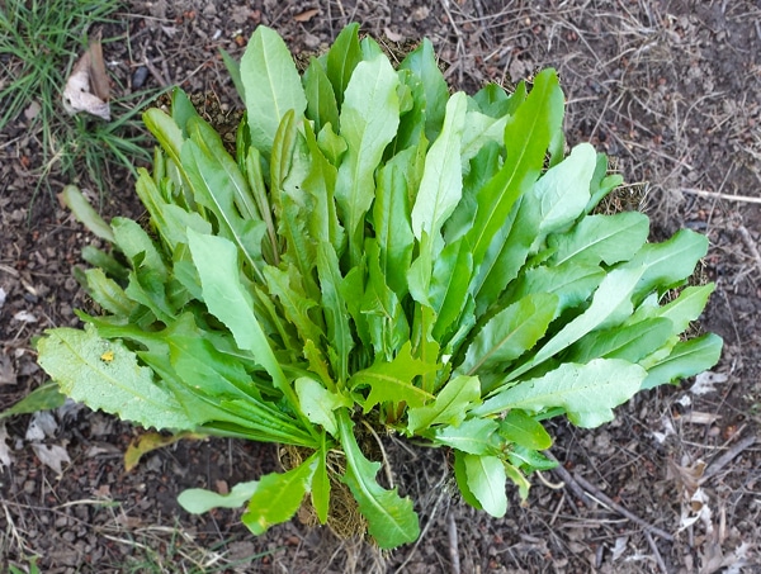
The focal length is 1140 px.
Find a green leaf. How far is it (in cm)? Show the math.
Pixel: (364, 142)
Edges: (351, 261), (379, 56)
Size in the image = √((379 - 351)² + (261 - 56)²) = 207 px
True size ≈ 13.3 cm
Distance = focal length · true size / size in the image = 1140 · 13.3 / 207 = 73.2 cm
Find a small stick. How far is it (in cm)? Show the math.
Pixel: (622, 508)
Edges: (573, 477), (672, 541)
Size in the image = √((672 - 573)² + (541 - 477)²) = 118 px
True size ≈ 9.4 cm
Distance = focal length · true size / size in the image = 1140 · 9.4 / 118 = 90.8 cm
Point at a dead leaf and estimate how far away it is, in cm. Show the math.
Pixel: (89, 84)
Edges: (85, 112), (95, 34)
Size in the image = √((95 - 85)² + (112 - 34)²) = 79 px
True size ≈ 6.1 cm
Distance = focal length · true size / size in the image = 1140 · 6.1 / 79 = 88.0 cm
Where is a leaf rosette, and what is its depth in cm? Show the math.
Pixel: (374, 284)
Edges: (85, 284), (709, 289)
Size in the image = √((709 - 85)² + (289 - 284)²) = 624 px
True size ≈ 41.0 cm
Distance = focal length · true size / size in the image = 1140 · 41.0 / 624 = 74.9 cm
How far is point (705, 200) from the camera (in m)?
0.93
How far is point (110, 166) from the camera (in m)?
0.90
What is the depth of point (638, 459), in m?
0.90
